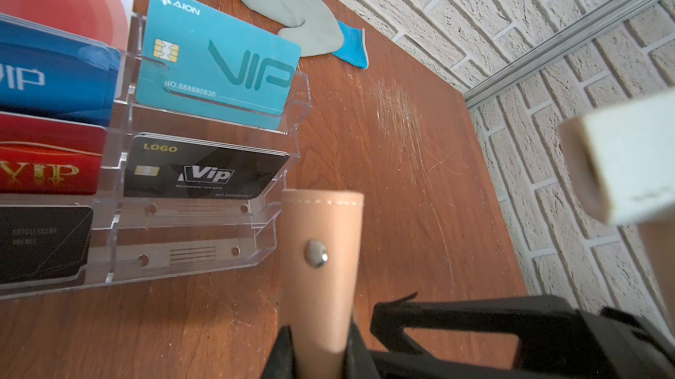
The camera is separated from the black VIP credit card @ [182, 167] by 0.170 metres.
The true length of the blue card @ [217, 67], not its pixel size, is 0.085 metres.
